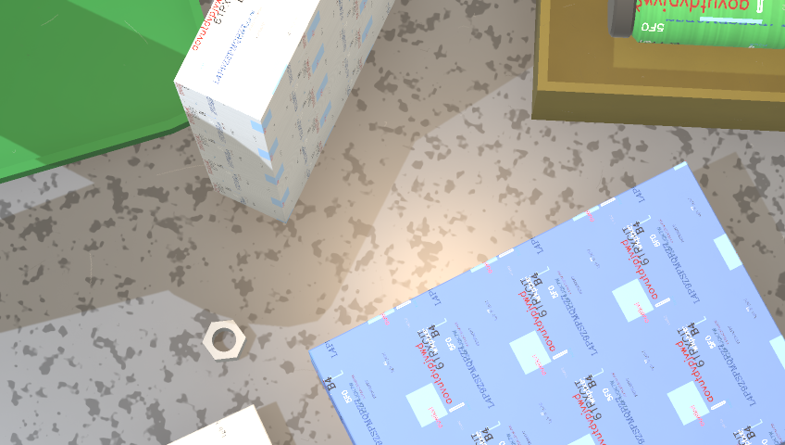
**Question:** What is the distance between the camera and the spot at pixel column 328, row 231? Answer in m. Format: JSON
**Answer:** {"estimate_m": 1.54}

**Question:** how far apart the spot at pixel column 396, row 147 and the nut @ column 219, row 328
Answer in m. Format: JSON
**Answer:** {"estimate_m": 0.18}

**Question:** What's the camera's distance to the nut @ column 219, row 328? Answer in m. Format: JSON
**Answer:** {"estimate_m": 1.51}

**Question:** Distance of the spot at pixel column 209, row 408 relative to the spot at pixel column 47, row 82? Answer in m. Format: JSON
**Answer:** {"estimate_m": 0.26}

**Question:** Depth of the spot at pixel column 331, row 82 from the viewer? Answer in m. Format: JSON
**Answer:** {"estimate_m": 1.46}

